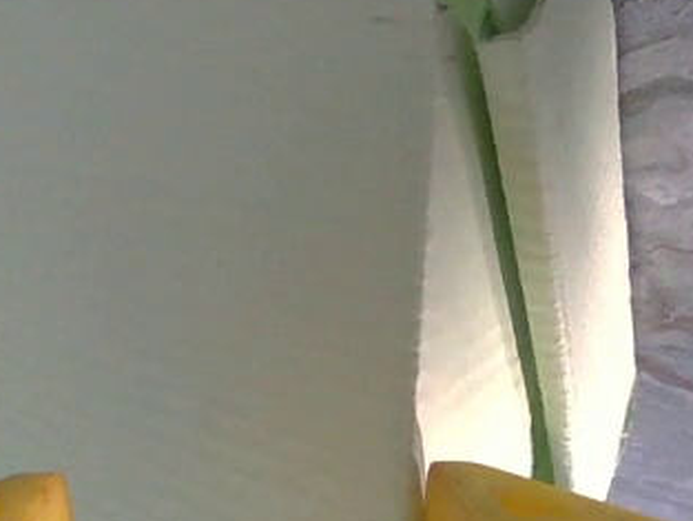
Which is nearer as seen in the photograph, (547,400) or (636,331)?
(547,400)

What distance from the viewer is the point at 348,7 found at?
86 mm

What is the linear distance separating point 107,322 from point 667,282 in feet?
0.322

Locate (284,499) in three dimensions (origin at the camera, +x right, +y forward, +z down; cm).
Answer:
(-0.7, 10.3, 2.8)

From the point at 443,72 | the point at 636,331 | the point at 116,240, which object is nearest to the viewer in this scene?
the point at 443,72

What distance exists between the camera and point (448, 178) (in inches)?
3.53

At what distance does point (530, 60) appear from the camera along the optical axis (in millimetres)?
91

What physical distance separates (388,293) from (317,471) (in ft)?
0.076

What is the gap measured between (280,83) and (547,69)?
0.030 metres

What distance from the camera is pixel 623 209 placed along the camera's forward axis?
0.141 meters

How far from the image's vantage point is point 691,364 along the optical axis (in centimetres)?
17.2

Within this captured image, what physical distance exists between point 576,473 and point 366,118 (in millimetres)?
67

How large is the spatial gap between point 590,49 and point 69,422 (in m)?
0.086

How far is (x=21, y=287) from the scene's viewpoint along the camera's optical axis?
12.1 centimetres

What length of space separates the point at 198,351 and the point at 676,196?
83 millimetres

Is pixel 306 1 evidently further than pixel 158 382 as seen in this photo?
No

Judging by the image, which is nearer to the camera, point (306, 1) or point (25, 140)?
point (306, 1)

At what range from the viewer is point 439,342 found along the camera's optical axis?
0.095 m

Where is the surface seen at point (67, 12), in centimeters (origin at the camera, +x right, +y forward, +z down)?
(-3.6, 10.6, -3.2)

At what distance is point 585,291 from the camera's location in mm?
125

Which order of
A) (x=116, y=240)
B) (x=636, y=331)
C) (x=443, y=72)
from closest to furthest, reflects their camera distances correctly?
1. (x=443, y=72)
2. (x=116, y=240)
3. (x=636, y=331)

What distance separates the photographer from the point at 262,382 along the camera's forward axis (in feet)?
0.332

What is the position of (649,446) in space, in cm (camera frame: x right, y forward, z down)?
(6.4, 19.7, 3.9)
